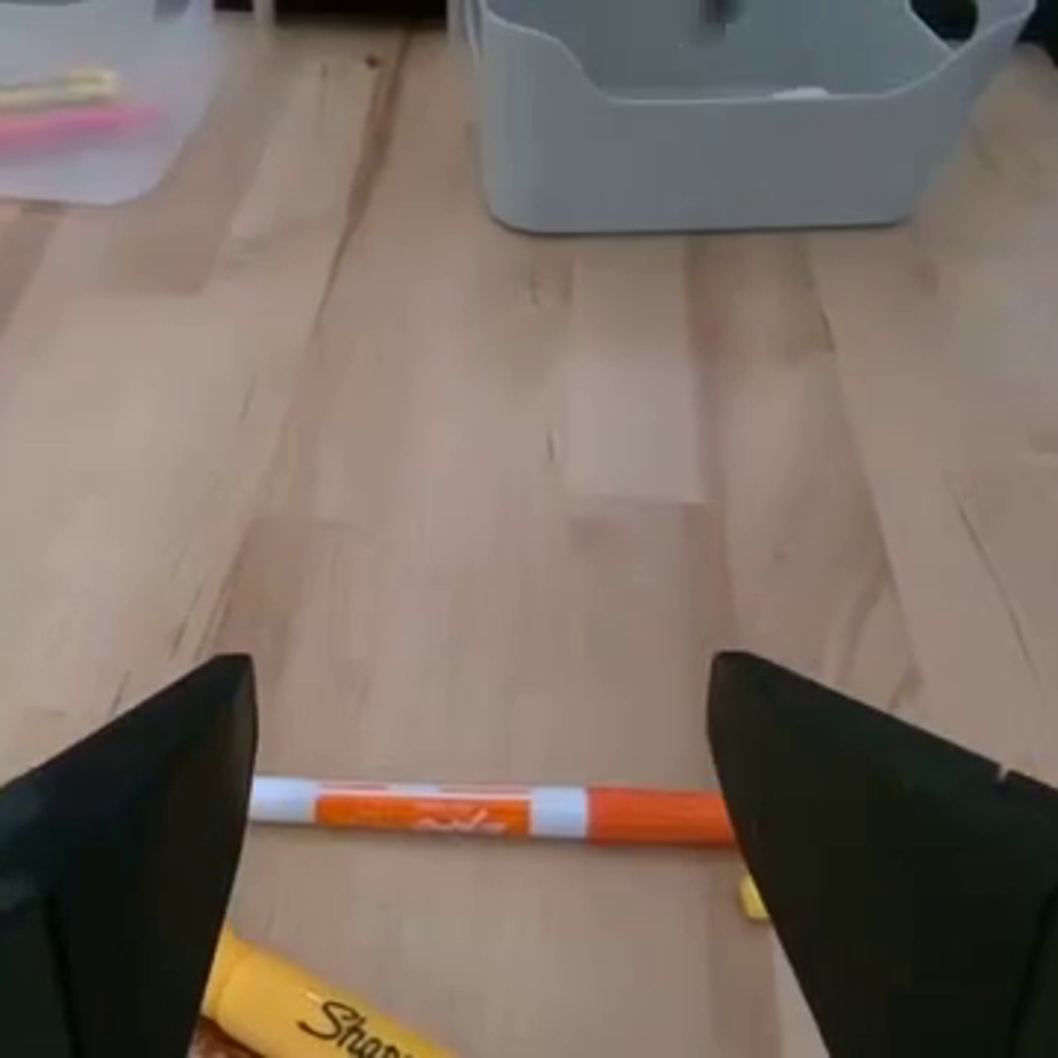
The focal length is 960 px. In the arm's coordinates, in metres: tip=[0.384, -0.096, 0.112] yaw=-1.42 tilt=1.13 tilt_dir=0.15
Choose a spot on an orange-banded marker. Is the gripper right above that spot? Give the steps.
Orange-banded marker: pixel (583, 812)
Going straight down, the gripper lands at: (448, 1029)
Error right in the picture ≈ 0.032 m
Error up in the picture ≈ 0.042 m
Picture right, in the arm's axes = (cos(yaw), sin(yaw)) = (cos(-1.42), sin(-1.42)) = (0.150, -0.989)
Picture up, in the arm's axes = (-sin(yaw), cos(yaw)) = (0.989, 0.150)
Move = error right · picture right + error up · picture up = 0.032 · (0.150, -0.989) + 0.042 · (0.989, 0.150) = (0.046, -0.025) m
New position = tip + move = (0.384, -0.096) + (0.046, -0.025) = (0.430, -0.121) m
Length of the move = √(0.046² + (-0.025)²) = 0.052 m
Lined up (within 0.02 m)? 0.052 ≥ 0.02, so no
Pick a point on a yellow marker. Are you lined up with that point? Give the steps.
Yellow marker: pixel (80, 86)
Going straight down, the gripper lands at: (448, 1029)
Error right in the picture ≈ -0.136 m
Error up in the picture ≈ 0.317 m
Picture right, in the arm's axes = (cos(yaw), sin(yaw)) = (cos(-1.42), sin(-1.42)) = (0.150, -0.989)
Picture up, in the arm's axes = (-sin(yaw), cos(yaw)) = (0.989, 0.150)
Move = error right · picture right + error up · picture up = -0.136 · (0.150, -0.989) + 0.317 · (0.989, 0.150) = (0.293, 0.182) m
New position = tip + move = (0.384, -0.096) + (0.293, 0.182) = (0.677, 0.086) m
Length of the move = √(0.293² + 0.182²) = 0.345 m
Lined up (within 0.02 m)? 0.345 ≥ 0.02, so no
